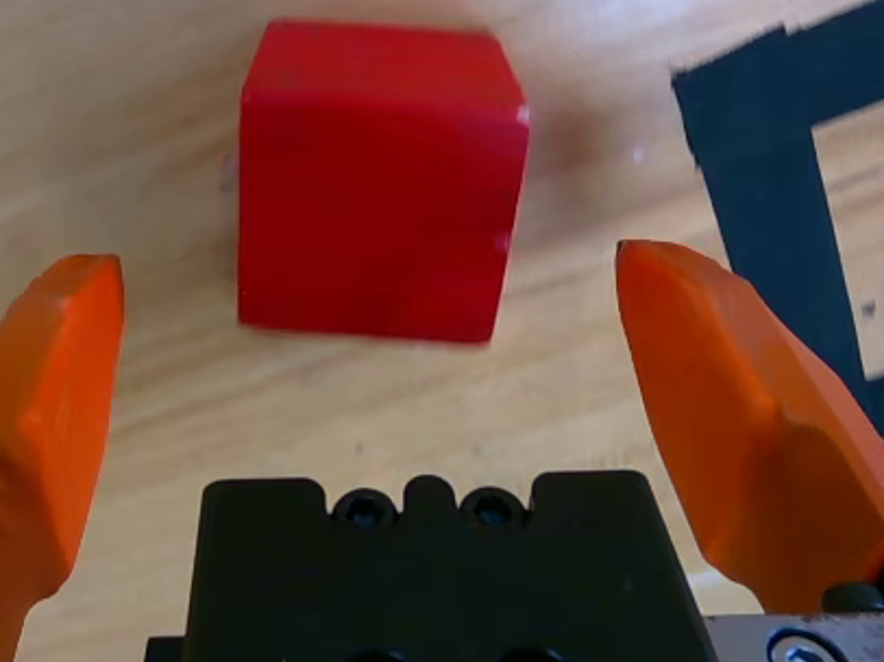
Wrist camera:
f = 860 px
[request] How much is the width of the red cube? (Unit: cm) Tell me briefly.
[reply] The red cube has a width of 4.0 centimeters.
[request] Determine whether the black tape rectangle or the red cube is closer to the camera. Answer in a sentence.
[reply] Of the black tape rectangle and the red cube, the shallower in depth is the red cube.
